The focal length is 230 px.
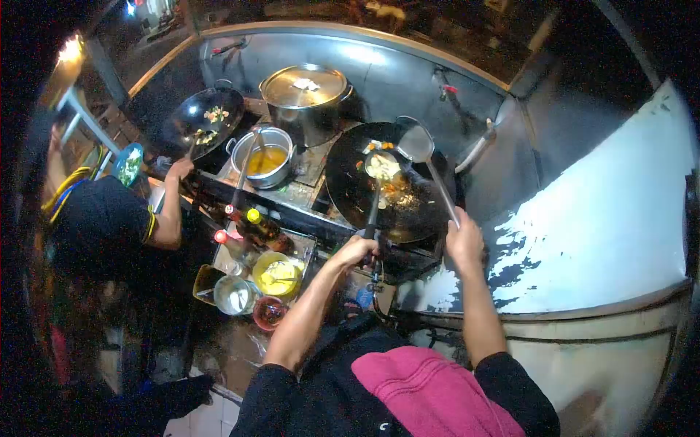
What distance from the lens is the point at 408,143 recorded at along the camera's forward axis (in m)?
0.705

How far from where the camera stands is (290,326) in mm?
361

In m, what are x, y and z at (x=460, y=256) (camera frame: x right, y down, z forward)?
(0.204, 0.060, 0.414)

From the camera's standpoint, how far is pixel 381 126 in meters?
0.903

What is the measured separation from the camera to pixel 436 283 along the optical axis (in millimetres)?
800

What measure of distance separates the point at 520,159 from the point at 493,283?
455mm

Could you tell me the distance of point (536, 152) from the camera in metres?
0.519

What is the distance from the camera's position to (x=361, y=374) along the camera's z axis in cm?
28.0

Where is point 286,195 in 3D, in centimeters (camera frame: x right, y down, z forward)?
(-26.1, -11.4, 77.8)

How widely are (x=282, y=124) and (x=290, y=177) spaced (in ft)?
0.710

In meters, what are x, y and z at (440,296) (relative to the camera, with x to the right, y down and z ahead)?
(0.296, 0.251, 0.747)

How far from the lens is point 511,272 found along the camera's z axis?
0.408 m

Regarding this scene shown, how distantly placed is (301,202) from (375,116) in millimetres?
513

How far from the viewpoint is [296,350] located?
0.349 meters

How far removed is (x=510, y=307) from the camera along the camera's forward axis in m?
0.380

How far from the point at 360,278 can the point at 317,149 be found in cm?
90.7
